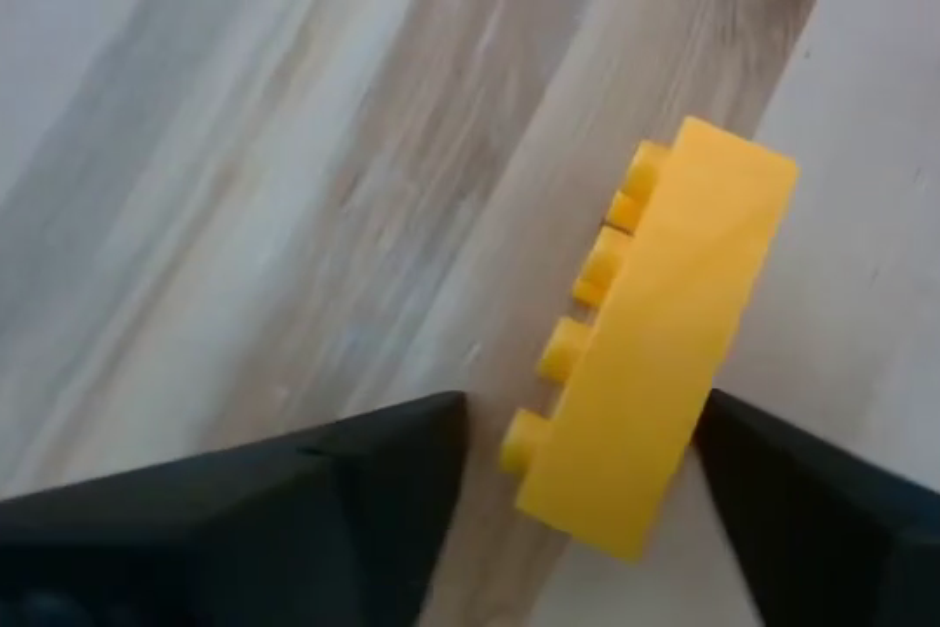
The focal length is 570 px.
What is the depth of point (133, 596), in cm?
3.6
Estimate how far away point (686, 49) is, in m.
0.118
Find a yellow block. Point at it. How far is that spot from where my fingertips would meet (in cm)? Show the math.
Where the fingertips would meet: at (575, 417), depth ≈ 11.0 cm
Yellow block: at (665, 277), depth ≈ 8.0 cm
Forward = object depth - fingertip depth = 8.0 - 11.0 = -3.0 cm
Right of the fingertips ≈ 1.0 cm
Down from the fingertips ≈ -2.5 cm
Distance = sqrt(forward^2 + right^2 + down^2) = sqrt((-3.0)^2 + 1.0^2 + (-2.5)^2) = 4.0 cm
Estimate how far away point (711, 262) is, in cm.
8.0
